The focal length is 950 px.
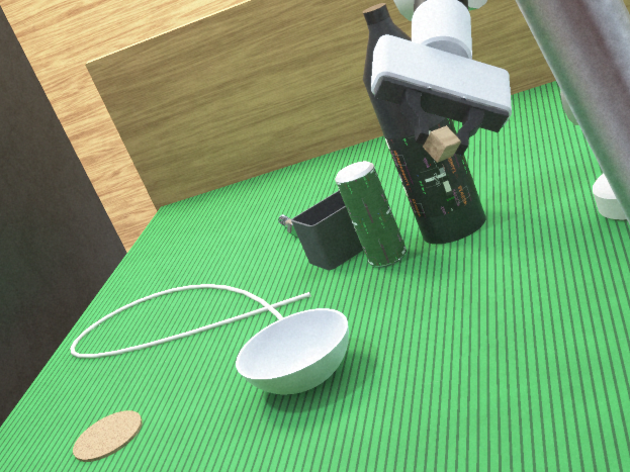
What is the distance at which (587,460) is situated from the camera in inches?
30.41

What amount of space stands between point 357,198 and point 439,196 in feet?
0.34

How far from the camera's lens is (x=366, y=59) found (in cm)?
117.4

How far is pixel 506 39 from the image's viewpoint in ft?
5.34

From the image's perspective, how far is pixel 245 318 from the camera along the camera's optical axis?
4.136ft

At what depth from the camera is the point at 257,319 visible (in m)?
1.24

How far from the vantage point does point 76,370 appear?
51.98 inches

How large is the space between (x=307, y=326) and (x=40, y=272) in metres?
0.73

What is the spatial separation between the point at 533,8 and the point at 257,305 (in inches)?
28.91

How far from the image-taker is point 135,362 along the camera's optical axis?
4.168 feet

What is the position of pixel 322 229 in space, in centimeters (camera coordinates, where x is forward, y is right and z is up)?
(127.6, 0.9, 0.8)

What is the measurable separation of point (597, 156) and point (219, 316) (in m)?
0.73

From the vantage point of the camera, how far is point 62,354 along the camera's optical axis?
1392 millimetres

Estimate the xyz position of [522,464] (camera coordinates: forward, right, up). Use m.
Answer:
(0.797, 0.174, -0.192)

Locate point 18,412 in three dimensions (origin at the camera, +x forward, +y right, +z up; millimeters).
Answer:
(1267, -400, -239)

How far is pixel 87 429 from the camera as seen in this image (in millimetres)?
1141

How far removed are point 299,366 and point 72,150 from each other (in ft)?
3.17
